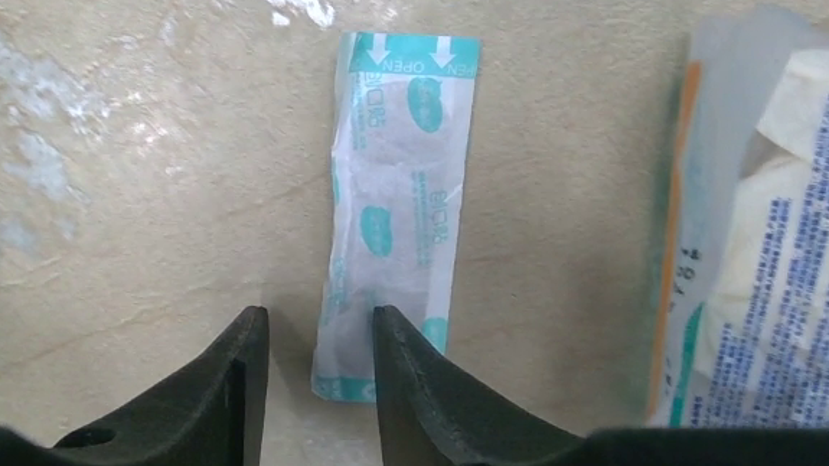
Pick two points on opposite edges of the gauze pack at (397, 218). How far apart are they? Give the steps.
True span ≈ 2.8 cm
Opposite edges: (335, 214), (457, 223)
Span in the image = √((457 - 335)² + (223 - 214)²) = 122 px
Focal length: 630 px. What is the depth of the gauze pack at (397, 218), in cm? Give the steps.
Distance from the camera = focal length · true span / span in the image = 630 · 2.8 / 122 = 14.5 cm
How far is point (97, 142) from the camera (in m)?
0.152
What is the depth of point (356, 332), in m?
0.153
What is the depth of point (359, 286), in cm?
15.0
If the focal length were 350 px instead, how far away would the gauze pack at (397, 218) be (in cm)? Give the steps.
Distance from the camera = focal length · true span / span in the image = 350 · 2.8 / 122 = 8.0 cm
